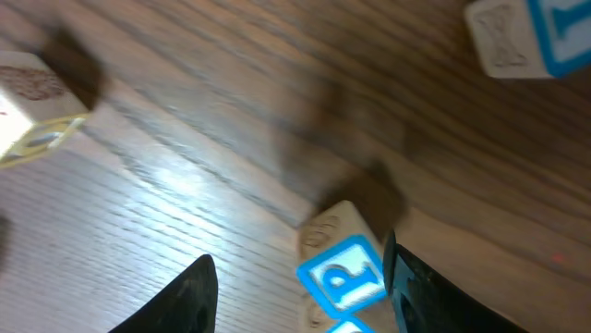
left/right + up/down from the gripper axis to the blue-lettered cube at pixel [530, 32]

Go 0.071 m to the right and 0.070 m up.

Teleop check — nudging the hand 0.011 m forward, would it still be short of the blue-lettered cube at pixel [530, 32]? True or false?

true

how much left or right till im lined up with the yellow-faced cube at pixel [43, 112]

Just about 0.088 m to the left.

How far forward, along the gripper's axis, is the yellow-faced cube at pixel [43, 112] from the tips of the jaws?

0.030 m more.

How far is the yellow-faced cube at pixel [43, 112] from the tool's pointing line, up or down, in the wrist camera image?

Estimate: 0.045 m up.

